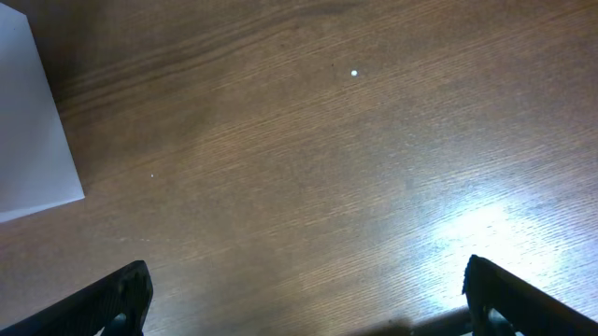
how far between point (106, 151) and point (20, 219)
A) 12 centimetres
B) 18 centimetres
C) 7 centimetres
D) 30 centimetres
A
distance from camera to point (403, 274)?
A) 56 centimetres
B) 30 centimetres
B
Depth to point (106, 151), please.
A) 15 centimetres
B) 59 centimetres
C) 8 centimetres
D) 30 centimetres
D
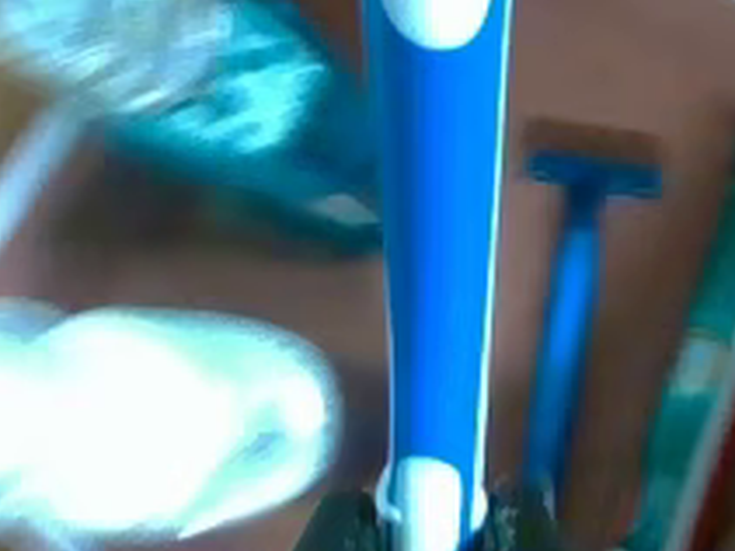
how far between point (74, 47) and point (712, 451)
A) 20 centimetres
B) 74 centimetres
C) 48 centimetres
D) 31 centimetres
A
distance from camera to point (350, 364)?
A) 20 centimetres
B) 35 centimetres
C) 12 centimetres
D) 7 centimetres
B
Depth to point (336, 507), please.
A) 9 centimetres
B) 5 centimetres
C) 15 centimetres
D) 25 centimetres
A
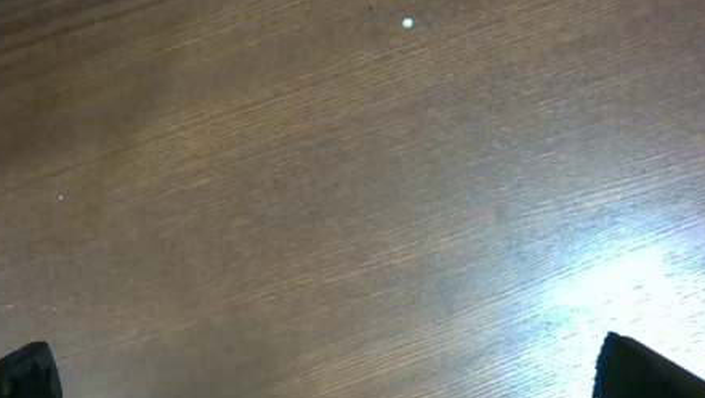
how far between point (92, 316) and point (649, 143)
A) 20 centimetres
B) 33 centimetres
B
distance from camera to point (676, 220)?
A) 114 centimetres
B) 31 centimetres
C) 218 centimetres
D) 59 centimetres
B
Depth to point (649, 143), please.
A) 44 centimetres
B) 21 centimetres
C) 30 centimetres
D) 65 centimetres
C
